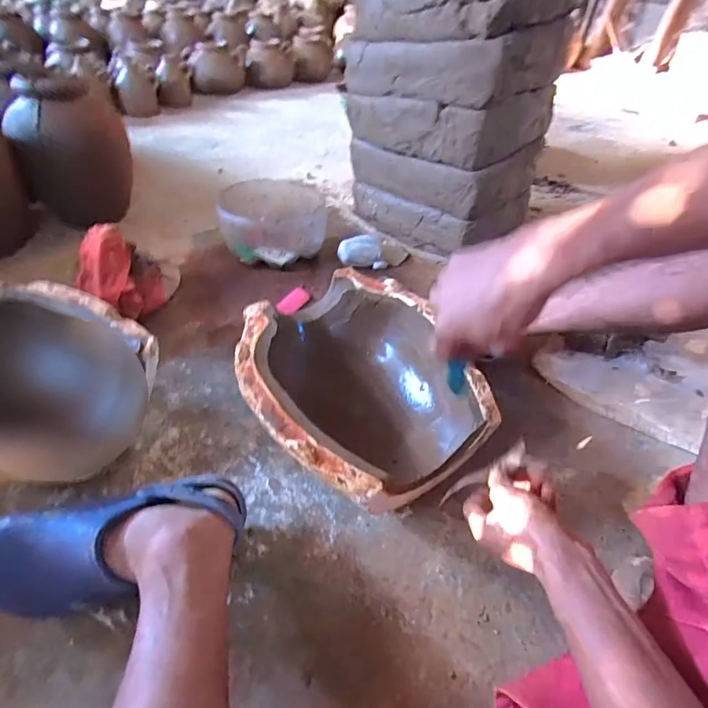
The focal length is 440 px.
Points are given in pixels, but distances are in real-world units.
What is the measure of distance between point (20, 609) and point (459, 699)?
429 mm

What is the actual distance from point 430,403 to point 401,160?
2.008 ft

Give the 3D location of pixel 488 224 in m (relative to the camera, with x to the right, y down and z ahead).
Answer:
(0.301, -0.291, 0.986)

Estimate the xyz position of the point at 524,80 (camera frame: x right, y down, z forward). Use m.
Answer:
(0.315, -0.506, 0.813)

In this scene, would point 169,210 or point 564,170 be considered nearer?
point 169,210

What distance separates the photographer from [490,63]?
0.780 meters

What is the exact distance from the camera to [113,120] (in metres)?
1.012

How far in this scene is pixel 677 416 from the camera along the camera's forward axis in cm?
68.9

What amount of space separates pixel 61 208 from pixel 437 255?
0.925 metres

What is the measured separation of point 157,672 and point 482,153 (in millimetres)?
916

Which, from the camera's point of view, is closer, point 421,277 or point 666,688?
point 666,688

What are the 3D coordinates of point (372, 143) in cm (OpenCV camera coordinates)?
(4.1, -48.0, 100.4)

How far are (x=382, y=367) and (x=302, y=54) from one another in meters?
2.376

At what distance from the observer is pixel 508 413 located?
2.277 ft

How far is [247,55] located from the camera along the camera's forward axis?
7.365 feet

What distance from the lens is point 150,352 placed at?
0.599 metres

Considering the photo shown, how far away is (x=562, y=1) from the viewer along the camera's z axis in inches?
31.08

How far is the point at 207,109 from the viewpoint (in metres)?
2.012

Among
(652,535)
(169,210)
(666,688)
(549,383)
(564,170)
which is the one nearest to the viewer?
(666,688)

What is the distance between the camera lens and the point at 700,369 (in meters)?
0.786

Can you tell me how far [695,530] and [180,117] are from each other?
7.018 feet

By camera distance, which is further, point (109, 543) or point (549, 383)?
point (549, 383)

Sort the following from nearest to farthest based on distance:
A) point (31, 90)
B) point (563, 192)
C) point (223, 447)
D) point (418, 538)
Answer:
point (418, 538) < point (223, 447) < point (31, 90) < point (563, 192)
